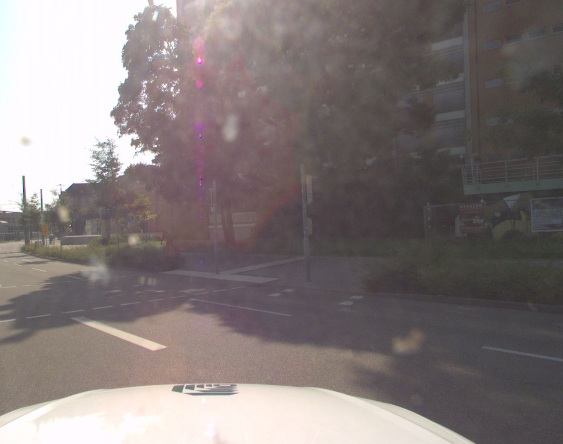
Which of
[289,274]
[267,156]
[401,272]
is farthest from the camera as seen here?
[267,156]

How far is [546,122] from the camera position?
29.8ft

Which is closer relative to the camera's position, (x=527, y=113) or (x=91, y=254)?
(x=527, y=113)

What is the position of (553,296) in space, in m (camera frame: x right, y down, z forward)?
(4.96, 1.41, 8.69)

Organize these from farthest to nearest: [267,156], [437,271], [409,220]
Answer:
1. [409,220]
2. [267,156]
3. [437,271]

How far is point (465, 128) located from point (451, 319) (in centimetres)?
423

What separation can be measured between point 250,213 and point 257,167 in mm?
17830

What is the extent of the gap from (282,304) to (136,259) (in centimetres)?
1097

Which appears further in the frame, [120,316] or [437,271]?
[437,271]

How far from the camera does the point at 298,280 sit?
12590 mm

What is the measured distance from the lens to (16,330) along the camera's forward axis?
5731mm

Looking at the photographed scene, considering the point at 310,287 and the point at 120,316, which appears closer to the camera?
the point at 120,316

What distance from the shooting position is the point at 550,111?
30.5ft

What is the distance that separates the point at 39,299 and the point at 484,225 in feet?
54.0

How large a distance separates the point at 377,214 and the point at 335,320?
71.6 ft

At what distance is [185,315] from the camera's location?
7423 millimetres

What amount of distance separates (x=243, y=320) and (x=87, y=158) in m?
17.6

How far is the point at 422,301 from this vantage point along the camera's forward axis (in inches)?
355

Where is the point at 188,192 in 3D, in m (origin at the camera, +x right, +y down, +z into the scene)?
(-6.56, -2.05, 26.76)

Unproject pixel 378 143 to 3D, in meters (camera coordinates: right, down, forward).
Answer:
(4.36, -3.64, 20.39)

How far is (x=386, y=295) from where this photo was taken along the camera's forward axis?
9825mm

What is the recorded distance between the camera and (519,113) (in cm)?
946

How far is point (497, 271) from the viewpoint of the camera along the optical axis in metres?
9.10
